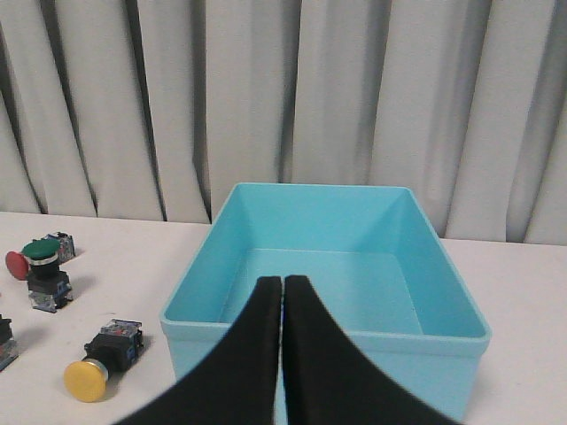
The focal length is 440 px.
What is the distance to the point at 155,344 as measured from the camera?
0.448m

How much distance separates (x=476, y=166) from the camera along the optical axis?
0.614 metres

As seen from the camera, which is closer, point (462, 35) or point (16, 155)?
point (462, 35)

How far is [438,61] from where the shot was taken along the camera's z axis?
1.829 ft

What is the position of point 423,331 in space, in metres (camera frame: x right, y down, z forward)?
(0.151, 0.137, 0.464)

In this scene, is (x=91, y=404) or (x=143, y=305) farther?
(x=143, y=305)

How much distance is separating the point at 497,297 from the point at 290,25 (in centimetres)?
43.0

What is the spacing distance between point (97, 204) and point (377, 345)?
0.567 m

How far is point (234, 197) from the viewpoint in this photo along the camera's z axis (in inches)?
22.44

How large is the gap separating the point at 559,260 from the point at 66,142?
0.735m

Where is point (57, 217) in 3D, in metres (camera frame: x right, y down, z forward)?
(-0.372, 0.025, 0.732)

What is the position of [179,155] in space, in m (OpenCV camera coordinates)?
(-0.150, -0.069, 0.644)

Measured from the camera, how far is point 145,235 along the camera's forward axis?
0.676m

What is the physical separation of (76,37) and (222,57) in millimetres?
201

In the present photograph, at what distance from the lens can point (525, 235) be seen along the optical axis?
0.671m

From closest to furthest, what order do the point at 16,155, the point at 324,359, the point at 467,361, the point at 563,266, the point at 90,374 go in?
the point at 324,359, the point at 467,361, the point at 90,374, the point at 563,266, the point at 16,155

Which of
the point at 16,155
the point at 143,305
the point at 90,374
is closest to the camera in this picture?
the point at 90,374

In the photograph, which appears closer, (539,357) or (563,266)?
(539,357)

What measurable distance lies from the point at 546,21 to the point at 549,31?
31 mm

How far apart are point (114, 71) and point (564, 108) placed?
23.52 inches

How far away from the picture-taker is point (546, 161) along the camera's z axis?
620 millimetres

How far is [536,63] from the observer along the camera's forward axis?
541mm

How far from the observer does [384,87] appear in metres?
0.583
